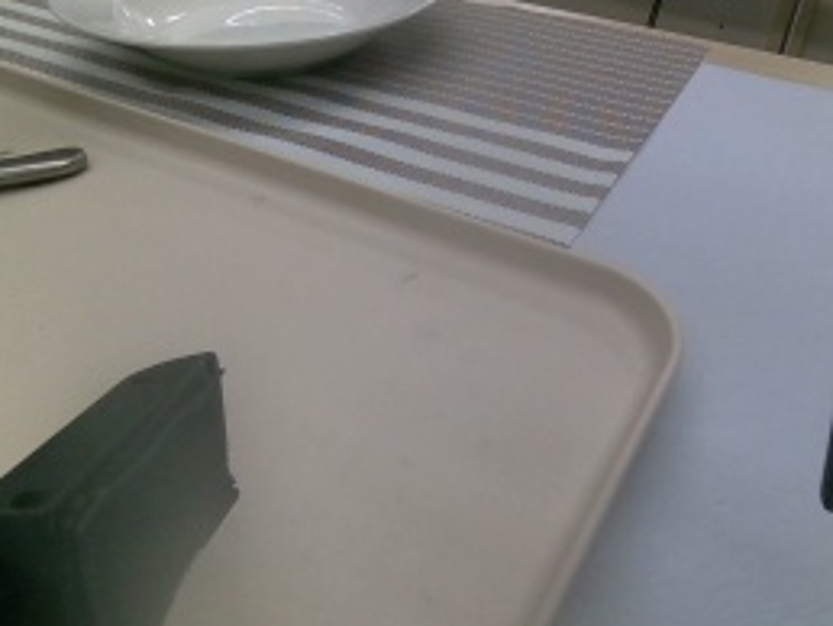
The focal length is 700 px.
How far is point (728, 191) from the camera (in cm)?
28.6
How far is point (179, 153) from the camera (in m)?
0.291
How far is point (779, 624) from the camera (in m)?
0.153
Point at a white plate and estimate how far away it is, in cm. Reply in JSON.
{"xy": [237, 11], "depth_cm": 42.0}
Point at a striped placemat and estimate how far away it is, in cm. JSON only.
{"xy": [492, 108], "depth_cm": 33.7}
